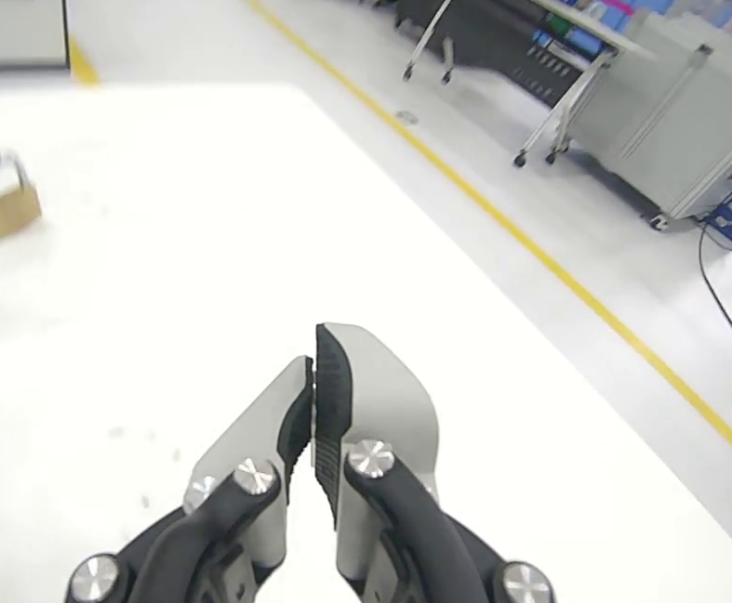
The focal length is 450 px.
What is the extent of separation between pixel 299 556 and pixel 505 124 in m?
3.243

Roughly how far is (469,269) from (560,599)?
31.6 centimetres

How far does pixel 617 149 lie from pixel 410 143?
1.259 metres

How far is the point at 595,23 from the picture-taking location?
91.13 inches

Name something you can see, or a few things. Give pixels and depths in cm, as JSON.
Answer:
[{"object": "table", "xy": [155, 165], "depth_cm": 44.5}, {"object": "lock", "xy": [11, 200], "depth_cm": 31.8}]

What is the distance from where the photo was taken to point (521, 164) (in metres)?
2.675

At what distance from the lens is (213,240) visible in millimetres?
400

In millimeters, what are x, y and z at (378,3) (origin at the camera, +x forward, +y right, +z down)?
(4180, 99, -2663)

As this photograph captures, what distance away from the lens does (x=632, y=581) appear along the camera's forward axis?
31.7cm

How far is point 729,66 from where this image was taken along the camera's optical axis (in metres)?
2.381

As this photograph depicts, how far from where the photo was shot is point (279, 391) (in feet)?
0.335

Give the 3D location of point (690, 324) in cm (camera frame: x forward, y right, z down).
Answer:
(213.0, 140.4, 9.7)

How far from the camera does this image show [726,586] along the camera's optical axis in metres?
0.343

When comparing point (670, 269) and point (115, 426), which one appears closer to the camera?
point (115, 426)

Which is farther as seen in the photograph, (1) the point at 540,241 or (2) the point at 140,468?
(1) the point at 540,241

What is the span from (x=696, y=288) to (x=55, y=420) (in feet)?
9.239

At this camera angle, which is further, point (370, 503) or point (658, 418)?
point (658, 418)

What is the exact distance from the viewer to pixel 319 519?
264mm
